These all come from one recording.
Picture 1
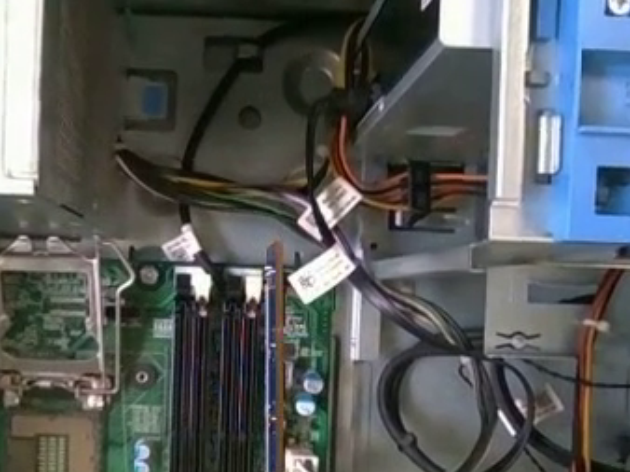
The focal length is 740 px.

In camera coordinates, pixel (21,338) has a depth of 11.7 inches.
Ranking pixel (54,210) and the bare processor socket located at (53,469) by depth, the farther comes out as the bare processor socket located at (53,469).
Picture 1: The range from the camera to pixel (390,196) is 12.0 inches.
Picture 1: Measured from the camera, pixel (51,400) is 11.7 inches away.
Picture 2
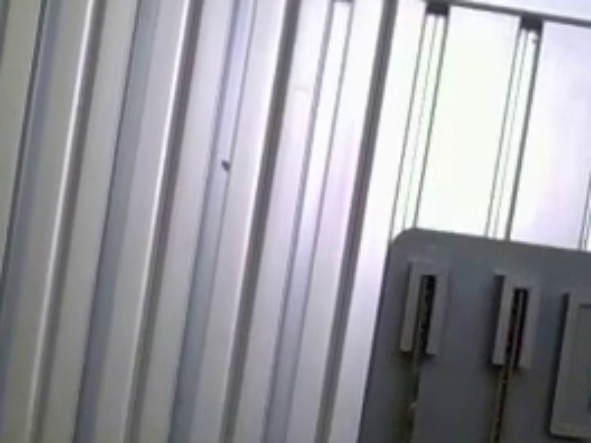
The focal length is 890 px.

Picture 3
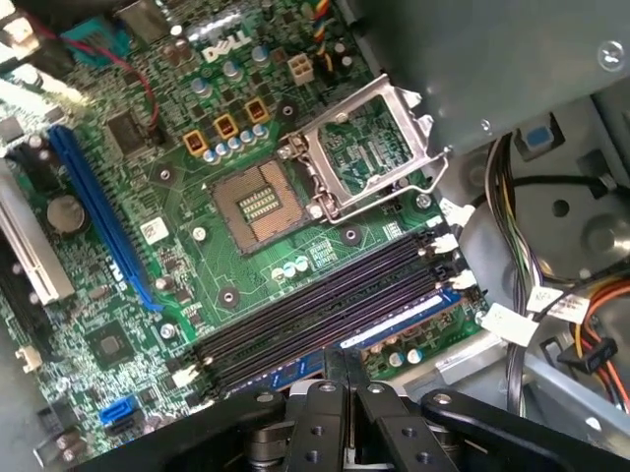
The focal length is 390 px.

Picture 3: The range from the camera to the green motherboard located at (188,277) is 8.4 inches.
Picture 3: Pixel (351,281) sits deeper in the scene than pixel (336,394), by 3.8 inches.
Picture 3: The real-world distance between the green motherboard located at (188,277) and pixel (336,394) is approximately 5.1 inches.
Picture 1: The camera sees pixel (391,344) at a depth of 13.1 inches.
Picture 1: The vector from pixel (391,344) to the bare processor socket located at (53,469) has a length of 6.2 inches.
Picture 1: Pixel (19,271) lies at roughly 11.7 inches from the camera.
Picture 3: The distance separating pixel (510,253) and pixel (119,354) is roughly 8.7 inches.
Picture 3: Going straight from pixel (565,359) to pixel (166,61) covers 10.4 inches.
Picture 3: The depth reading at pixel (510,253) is 8.1 inches.
